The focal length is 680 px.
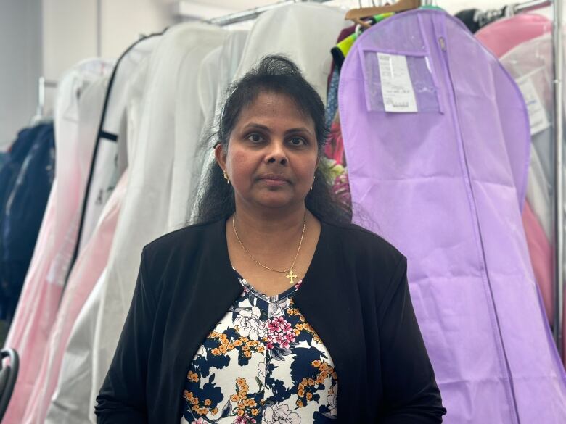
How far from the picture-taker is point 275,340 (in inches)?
43.6

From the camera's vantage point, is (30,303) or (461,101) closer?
(461,101)

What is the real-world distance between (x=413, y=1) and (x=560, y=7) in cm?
45

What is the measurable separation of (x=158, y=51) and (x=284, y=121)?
957 mm

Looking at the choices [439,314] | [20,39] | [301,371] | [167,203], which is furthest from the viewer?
[20,39]

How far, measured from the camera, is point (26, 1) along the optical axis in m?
3.94

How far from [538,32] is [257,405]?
4.86ft

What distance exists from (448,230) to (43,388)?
136cm

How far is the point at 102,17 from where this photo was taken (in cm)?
394

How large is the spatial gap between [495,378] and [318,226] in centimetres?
56

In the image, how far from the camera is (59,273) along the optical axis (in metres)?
2.36

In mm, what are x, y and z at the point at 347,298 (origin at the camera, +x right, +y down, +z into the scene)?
(108, 147, 1141)

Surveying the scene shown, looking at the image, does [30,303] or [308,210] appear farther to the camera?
[30,303]

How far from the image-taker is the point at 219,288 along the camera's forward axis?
1146 millimetres

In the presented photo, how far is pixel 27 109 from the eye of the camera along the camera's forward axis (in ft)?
13.4

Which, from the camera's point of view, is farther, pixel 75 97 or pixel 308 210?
pixel 75 97

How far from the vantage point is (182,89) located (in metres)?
1.90

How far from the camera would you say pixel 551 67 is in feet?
6.32

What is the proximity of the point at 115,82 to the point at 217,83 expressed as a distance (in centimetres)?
62

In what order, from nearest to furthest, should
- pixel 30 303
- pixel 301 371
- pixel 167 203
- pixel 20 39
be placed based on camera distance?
pixel 301 371, pixel 167 203, pixel 30 303, pixel 20 39

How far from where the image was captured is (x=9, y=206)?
9.43ft

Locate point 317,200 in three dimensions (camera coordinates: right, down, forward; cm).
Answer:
(7, -2, 130)

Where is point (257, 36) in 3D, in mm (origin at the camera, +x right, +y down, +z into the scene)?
(-65, -443, 1704)
